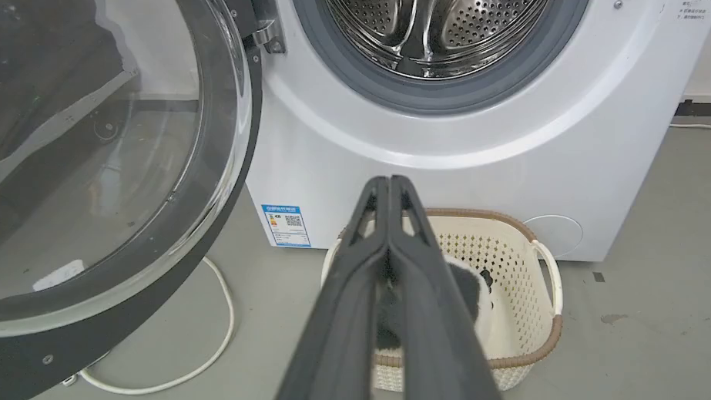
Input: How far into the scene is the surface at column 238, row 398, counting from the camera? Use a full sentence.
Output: From where the picture was taken, the surface at column 238, row 398 is about 23.2 in away.
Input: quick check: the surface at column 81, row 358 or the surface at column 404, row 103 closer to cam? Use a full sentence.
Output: Of the two, the surface at column 81, row 358 and the surface at column 404, row 103, the one nearest the camera is the surface at column 81, row 358.
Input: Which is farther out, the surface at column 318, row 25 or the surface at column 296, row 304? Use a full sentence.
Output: Depth comparison of the surface at column 318, row 25 and the surface at column 296, row 304: the farther is the surface at column 296, row 304.
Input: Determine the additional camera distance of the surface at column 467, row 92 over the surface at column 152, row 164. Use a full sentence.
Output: Subtracting the depth of the surface at column 152, row 164 from that of the surface at column 467, row 92 gives 3.7 in.
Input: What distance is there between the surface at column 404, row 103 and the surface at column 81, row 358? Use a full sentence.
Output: The surface at column 81, row 358 lies at a distance from the surface at column 404, row 103 of about 17.2 in.
